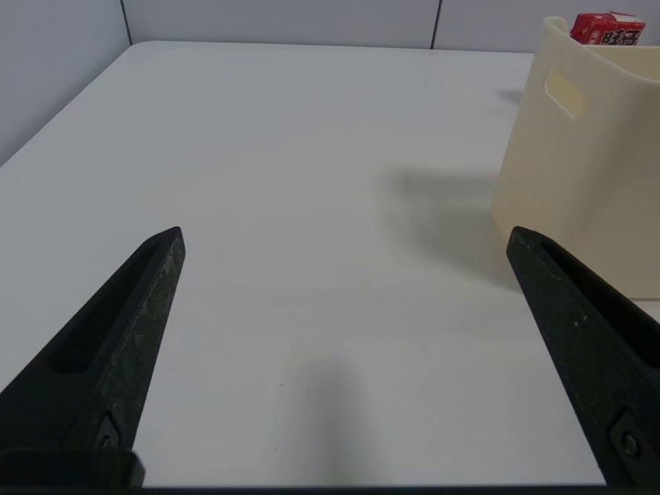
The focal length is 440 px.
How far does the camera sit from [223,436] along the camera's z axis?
18.1 centimetres

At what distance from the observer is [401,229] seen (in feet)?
0.970

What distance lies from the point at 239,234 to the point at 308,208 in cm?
5.3

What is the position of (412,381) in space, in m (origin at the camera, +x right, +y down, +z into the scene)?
(0.038, 0.062, 0.207)

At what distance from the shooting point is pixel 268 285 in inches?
9.80

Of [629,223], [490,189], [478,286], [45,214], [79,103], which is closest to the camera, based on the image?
[629,223]

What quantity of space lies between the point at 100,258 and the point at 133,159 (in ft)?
0.393

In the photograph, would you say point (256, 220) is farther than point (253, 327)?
Yes

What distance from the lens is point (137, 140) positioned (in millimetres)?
373

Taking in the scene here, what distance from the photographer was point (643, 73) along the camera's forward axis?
0.265 m

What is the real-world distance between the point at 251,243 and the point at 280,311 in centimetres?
6.0

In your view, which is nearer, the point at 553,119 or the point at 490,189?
the point at 553,119

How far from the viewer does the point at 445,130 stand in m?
0.413

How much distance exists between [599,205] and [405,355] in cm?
11.4

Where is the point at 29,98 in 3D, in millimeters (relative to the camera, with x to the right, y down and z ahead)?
(-275, -136, 389)

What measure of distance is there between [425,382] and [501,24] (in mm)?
539

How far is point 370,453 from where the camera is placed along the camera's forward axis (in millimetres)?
179

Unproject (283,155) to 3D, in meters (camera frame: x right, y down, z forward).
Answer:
(-0.039, -0.076, 0.364)

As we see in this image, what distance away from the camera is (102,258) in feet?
0.854

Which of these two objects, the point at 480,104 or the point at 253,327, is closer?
the point at 253,327

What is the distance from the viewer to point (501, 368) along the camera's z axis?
0.707ft

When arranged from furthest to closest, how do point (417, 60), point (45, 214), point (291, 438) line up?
point (417, 60) → point (45, 214) → point (291, 438)

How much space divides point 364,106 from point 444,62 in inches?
7.09
